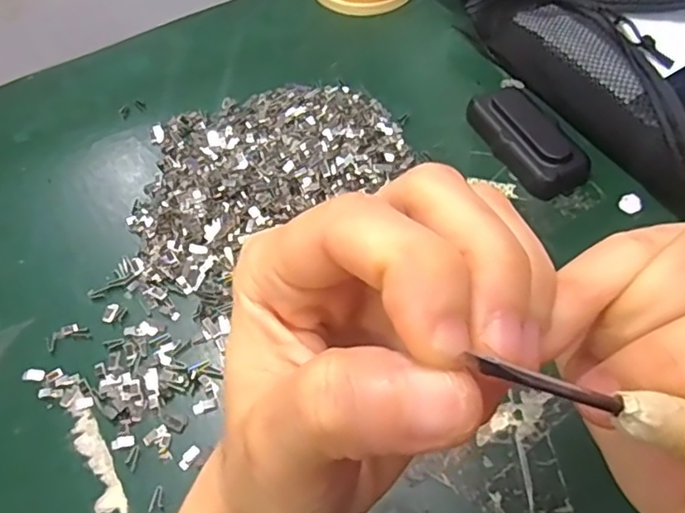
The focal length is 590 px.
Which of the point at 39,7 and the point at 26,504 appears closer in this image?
the point at 26,504

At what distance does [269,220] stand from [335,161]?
7.1 centimetres

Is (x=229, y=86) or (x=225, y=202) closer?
(x=225, y=202)

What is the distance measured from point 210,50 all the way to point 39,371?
33.9 centimetres

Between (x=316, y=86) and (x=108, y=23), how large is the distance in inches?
8.77

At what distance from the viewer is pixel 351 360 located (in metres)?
0.11

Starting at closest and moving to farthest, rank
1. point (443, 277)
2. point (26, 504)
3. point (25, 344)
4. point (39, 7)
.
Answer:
1. point (443, 277)
2. point (26, 504)
3. point (25, 344)
4. point (39, 7)

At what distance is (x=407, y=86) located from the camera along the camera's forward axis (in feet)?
1.77

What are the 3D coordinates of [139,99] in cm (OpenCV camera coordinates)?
(-18.6, -14.4, 52.2)

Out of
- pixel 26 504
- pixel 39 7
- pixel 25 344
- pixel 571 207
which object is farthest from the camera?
pixel 39 7

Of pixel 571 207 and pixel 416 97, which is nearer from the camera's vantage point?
pixel 571 207

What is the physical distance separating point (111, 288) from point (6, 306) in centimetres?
7.6

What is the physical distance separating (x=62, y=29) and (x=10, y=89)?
0.253ft

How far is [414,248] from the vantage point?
106 mm

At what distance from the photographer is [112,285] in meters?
0.41

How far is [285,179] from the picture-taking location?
440 millimetres

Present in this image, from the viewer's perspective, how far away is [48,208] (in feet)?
1.50

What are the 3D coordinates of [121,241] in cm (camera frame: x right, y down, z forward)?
(-16.6, -1.2, 43.5)

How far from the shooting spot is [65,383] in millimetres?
377

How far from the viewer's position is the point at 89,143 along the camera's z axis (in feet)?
1.63

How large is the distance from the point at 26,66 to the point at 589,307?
0.57m

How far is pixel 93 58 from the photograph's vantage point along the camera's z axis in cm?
55.3

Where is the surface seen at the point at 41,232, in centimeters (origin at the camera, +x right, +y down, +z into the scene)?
(-23.4, -1.8, 44.4)
